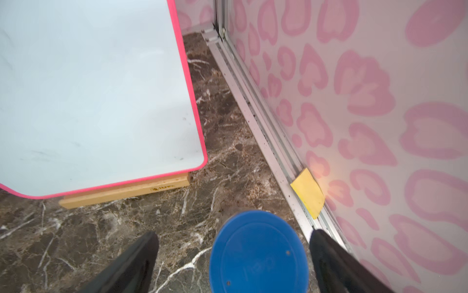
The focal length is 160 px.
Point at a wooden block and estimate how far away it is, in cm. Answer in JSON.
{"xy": [174, 181], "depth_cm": 26.2}
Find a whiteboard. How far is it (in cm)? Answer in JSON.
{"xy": [100, 120], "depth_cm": 18.4}
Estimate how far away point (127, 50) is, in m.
0.145
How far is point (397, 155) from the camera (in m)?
0.206
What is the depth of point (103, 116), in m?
0.182
